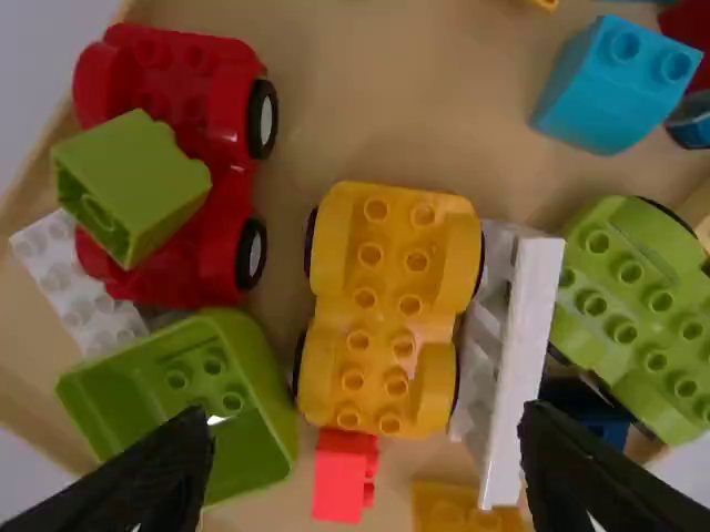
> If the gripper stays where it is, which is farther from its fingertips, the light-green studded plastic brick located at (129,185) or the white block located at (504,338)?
light-green studded plastic brick
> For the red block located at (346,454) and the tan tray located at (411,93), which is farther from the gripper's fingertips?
tan tray
